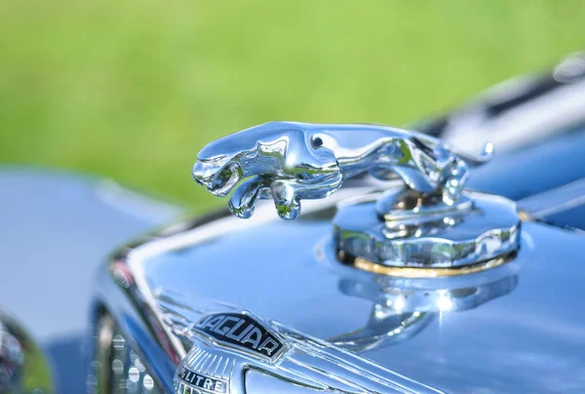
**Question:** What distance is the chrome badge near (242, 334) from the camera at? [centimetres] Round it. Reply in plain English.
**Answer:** The chrome badge near (242, 334) sits 65 cm from the camera.

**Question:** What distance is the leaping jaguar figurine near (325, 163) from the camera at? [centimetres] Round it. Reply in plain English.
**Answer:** The leaping jaguar figurine near (325, 163) sits 65 cm from the camera.

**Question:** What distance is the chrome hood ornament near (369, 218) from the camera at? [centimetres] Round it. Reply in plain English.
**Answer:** The chrome hood ornament near (369, 218) sits 73 cm from the camera.

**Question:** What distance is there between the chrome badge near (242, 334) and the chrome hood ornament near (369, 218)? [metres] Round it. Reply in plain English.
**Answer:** The distance from the chrome badge near (242, 334) to the chrome hood ornament near (369, 218) is 0.11 m.

